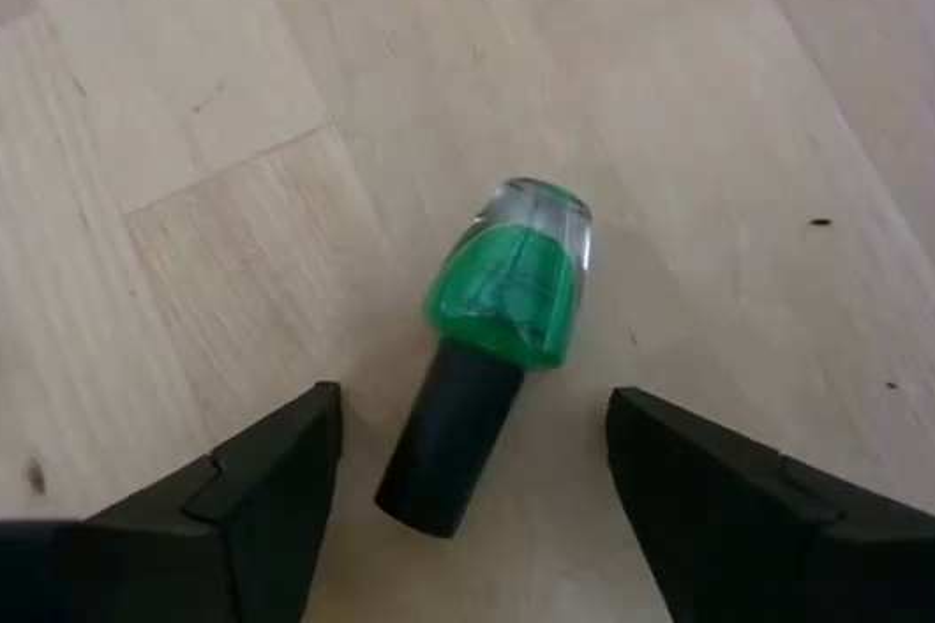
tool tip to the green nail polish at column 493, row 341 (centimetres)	2.1
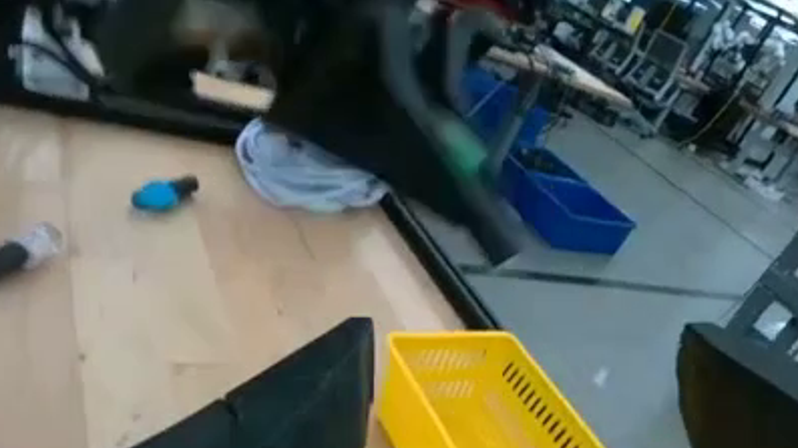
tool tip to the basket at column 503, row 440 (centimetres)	36.4
